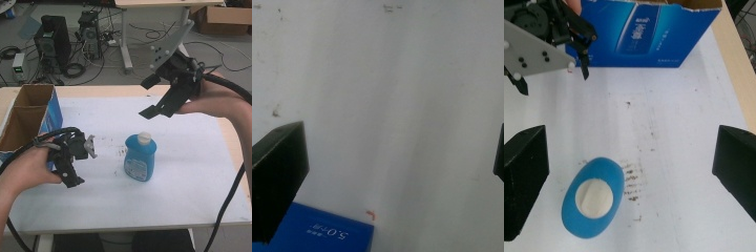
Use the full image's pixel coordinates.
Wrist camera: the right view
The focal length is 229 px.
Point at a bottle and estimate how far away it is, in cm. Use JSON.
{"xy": [592, 195], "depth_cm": 18.9}
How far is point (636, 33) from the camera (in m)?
0.384
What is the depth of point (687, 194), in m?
0.398
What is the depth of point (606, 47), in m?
0.415
